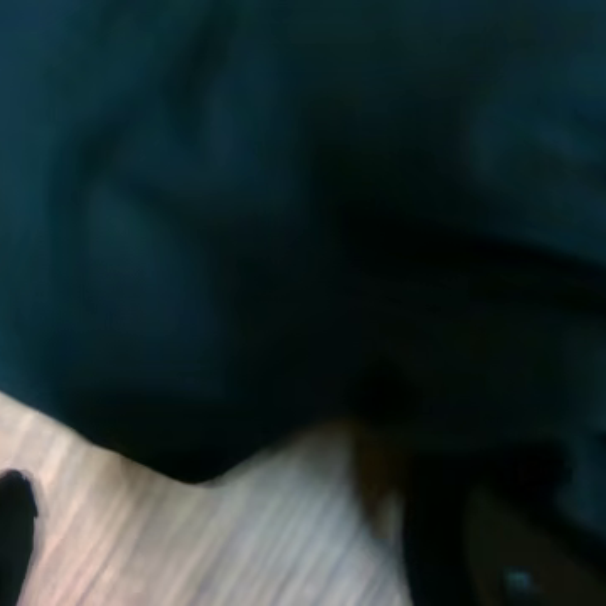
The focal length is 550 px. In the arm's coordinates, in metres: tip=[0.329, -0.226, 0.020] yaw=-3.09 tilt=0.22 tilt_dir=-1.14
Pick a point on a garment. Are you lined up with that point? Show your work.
Garment: at (211, 209)
Where the gripper would land: (259, 435)
Gap right in the image ~ -0.010 m
Gap up in the image ~ 0.049 m
Image right, in the arm's axes = (cos(yaw), sin(yaw)) = (cos(-3.09), sin(-3.09)) = (-0.999, -0.052)
Image up, in the arm's axes = (-sin(yaw), cos(yaw)) = (0.052, -0.999)
Move = gap right * image right + gap up * image up = -0.010 * (-0.999, -0.052) + 0.049 * (0.052, -0.999) = (0.013, -0.048) m
New position = tip + move = (0.329, -0.226) + (0.013, -0.048) = (0.342, -0.274) m
Length of the move = sqrt(0.013**2 + (-0.048)**2) = 0.050 m
Lined up (within 0.02 m)? 0.050 >= 0.02, so no
